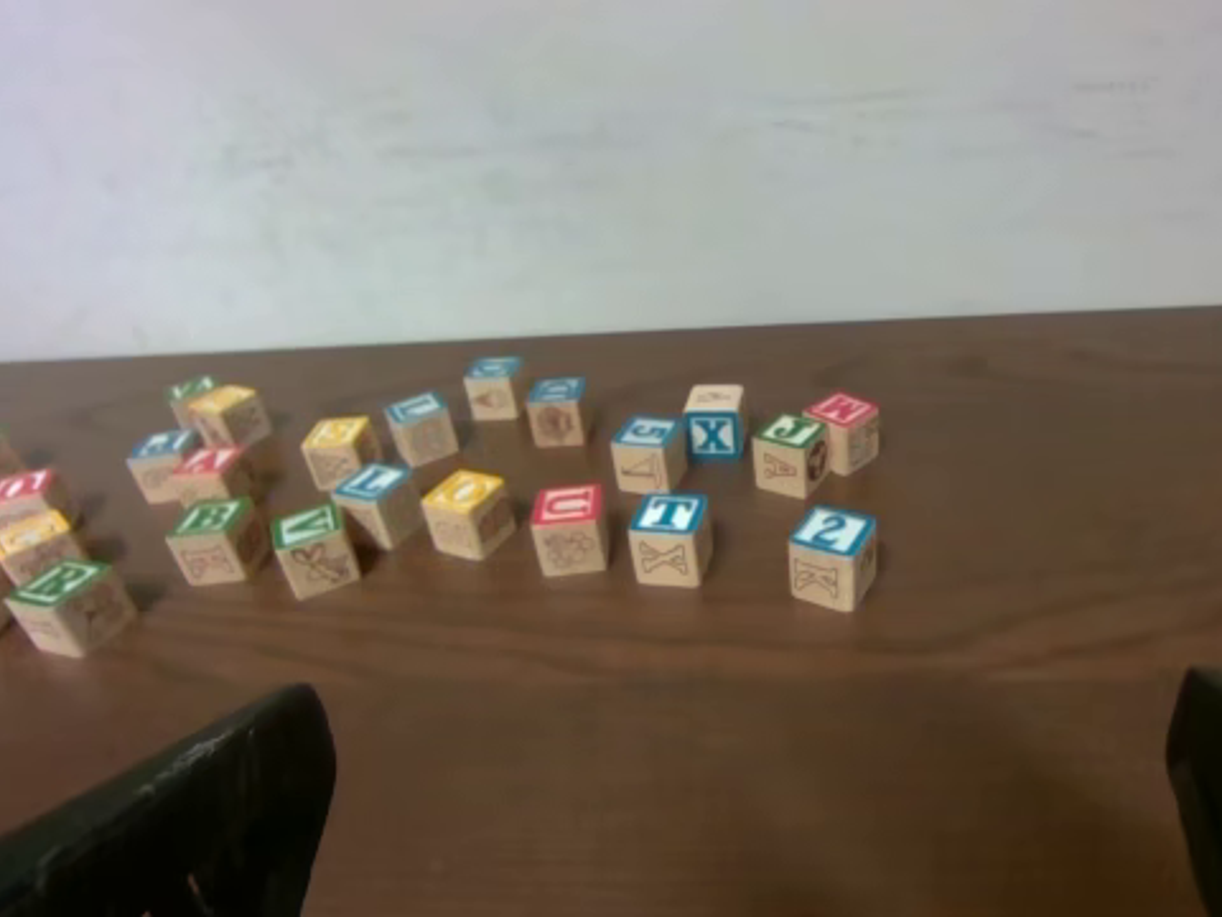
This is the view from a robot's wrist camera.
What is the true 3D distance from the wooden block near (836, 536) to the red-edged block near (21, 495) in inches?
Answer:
16.8 inches
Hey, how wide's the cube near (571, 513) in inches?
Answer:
1.3 inches
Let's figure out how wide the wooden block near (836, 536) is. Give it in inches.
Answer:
1.4 inches
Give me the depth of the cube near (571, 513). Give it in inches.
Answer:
14.8 inches
